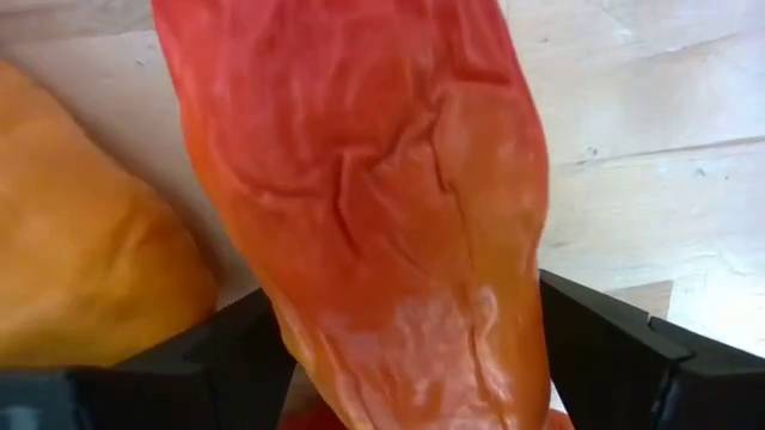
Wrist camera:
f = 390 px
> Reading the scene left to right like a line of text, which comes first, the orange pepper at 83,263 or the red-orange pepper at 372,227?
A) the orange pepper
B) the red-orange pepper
A)
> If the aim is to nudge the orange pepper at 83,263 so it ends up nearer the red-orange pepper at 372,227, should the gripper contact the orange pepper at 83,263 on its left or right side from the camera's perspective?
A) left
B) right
A)
